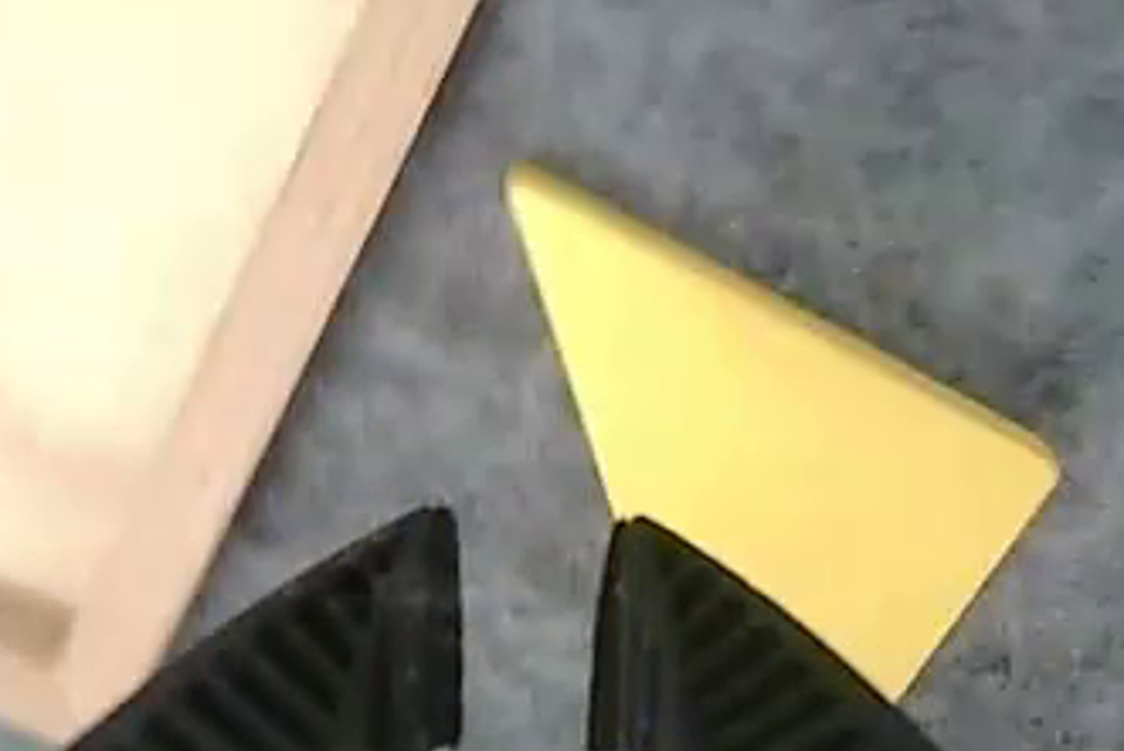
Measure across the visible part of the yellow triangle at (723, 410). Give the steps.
Physical size ≈ 6.2 cm
Endpoints: (538, 289), (984, 581)
Size in the image = √((984 - 538)² + (581 - 289)²) = 533 px
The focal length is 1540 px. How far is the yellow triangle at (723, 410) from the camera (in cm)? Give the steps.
Depth = focal length · physical size / size in the image = 1540 · 6.2 / 533 = 17.9 cm
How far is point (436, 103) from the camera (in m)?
0.169
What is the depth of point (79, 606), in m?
0.186
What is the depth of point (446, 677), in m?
0.116
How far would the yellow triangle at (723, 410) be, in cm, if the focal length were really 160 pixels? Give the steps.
Depth = focal length · physical size / size in the image = 160 · 6.2 / 533 = 1.9 cm
